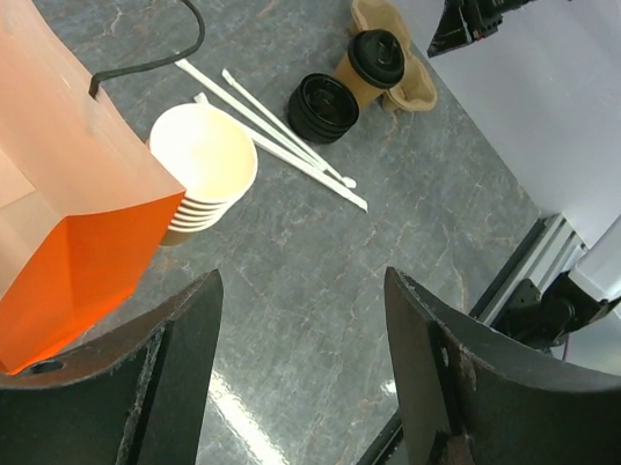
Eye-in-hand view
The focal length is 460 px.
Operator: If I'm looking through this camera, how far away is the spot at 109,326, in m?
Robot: About 0.427 meters
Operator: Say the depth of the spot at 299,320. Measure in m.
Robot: About 0.525 meters
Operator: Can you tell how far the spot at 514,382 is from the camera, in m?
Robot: About 0.061 meters
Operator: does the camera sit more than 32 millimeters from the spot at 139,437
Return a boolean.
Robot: True
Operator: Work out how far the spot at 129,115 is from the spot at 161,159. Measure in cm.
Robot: About 21.2 centimeters
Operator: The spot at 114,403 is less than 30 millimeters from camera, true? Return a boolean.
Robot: False
